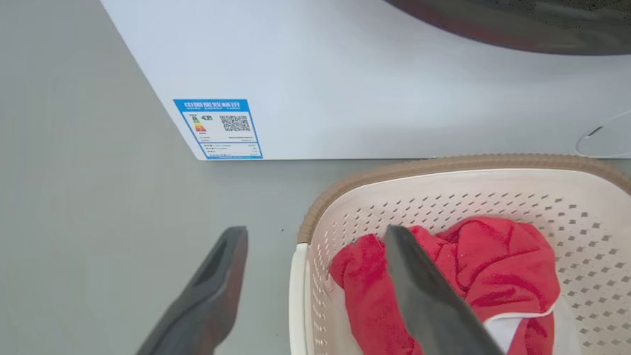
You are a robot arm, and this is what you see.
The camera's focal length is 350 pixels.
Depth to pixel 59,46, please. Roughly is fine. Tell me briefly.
58 cm from the camera.

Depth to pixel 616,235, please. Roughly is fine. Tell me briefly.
29 cm from the camera.

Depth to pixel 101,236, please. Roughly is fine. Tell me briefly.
43 cm from the camera.

